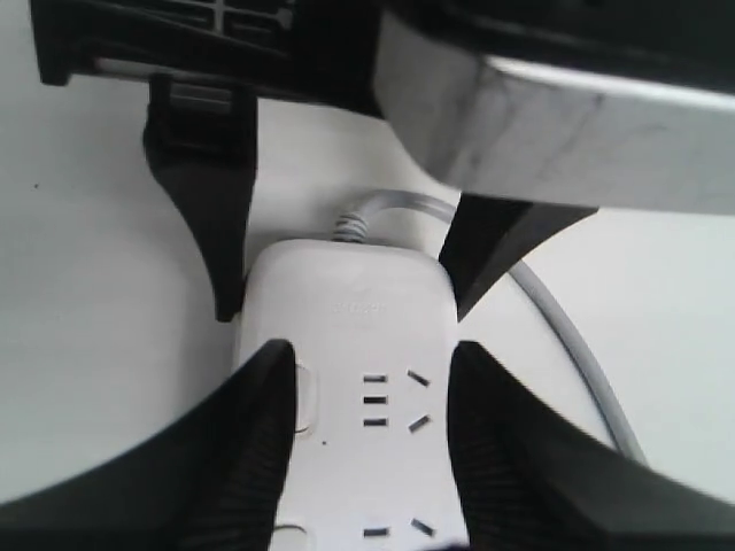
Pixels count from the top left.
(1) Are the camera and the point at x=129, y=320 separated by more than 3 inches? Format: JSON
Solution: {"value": true}
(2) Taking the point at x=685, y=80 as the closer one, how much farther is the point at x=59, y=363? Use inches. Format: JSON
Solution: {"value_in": 4.5}
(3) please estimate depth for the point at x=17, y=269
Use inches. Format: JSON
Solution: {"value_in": 7.1}
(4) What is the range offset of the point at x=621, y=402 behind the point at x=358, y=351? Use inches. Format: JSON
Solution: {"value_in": 2.2}
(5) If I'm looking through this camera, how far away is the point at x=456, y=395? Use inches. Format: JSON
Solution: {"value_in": 4.3}
